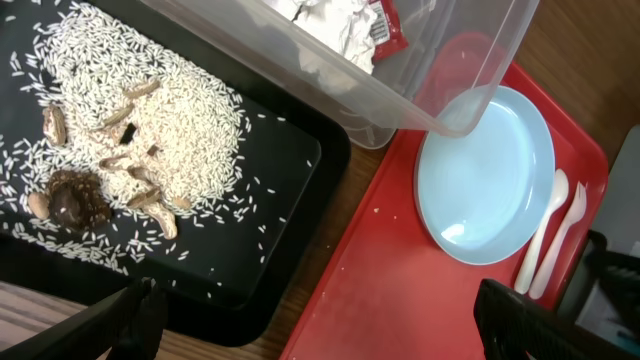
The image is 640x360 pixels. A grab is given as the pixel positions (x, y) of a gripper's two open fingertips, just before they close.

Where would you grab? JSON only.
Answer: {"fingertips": [[27, 220], [121, 186]]}

